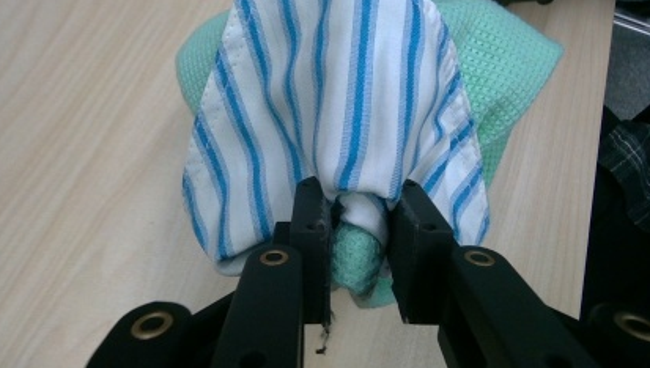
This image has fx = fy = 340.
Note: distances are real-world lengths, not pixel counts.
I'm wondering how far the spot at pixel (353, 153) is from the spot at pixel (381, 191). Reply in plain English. Approximately 0.012 m.
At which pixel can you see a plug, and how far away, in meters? There isn't a plug in this view.
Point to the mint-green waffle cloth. (498, 74)
